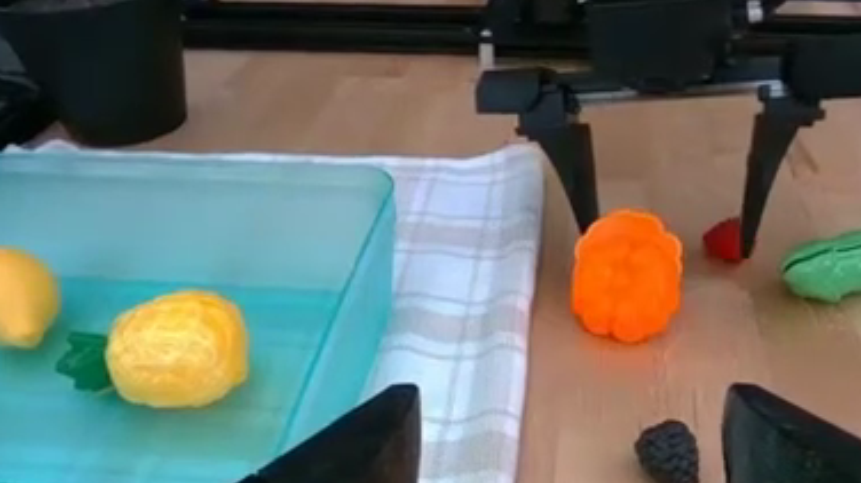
From the camera's view, the bumpy yellow fruit located at (177, 339) is on which side of the blackberry: right or left? Answer: Left.
If the yellow lemon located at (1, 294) were pushed directly away from the centre of the photo, which way would it move in the image, right or left? Answer: Left.
Scanning the image column by column from left to right, which do you reach first, the bumpy yellow fruit located at (177, 339) or the blackberry? Answer: The bumpy yellow fruit.
Scanning the photo from top to bottom, which of the blackberry or the bumpy yellow fruit located at (177, 339) would you reach first? Answer: The bumpy yellow fruit.
Hit the yellow lemon from its left side, as seen in the image: would it move toward the picture's middle? Answer: Yes.
